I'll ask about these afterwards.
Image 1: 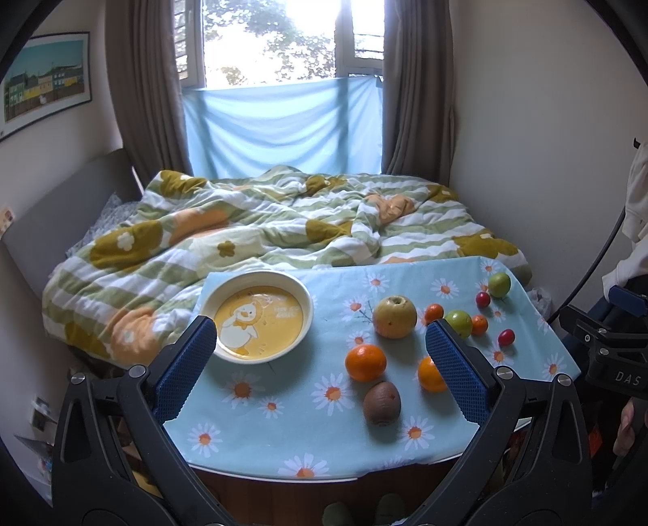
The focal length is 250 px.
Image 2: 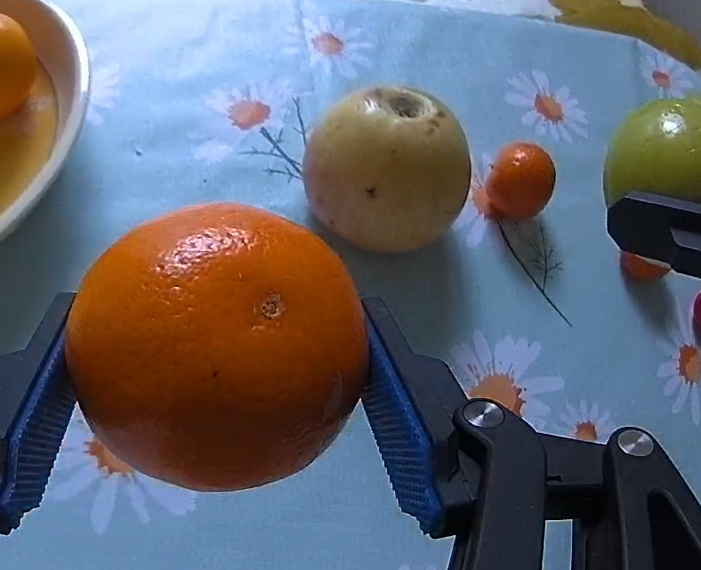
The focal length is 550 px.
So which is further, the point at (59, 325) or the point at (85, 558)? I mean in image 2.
The point at (85, 558).
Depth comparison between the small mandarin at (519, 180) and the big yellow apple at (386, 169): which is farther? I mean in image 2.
The small mandarin.
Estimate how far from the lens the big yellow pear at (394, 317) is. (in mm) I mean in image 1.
355 mm.
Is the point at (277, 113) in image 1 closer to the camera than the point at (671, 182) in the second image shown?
Nope.
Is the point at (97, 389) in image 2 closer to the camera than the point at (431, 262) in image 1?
Yep.
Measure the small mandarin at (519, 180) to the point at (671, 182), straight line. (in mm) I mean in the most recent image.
114 mm.
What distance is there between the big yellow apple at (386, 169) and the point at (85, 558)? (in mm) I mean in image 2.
183 mm.
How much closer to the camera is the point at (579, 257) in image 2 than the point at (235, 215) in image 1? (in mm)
732 mm.
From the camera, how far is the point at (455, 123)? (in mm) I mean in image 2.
218 mm.
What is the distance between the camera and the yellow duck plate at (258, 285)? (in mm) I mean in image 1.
476 mm.
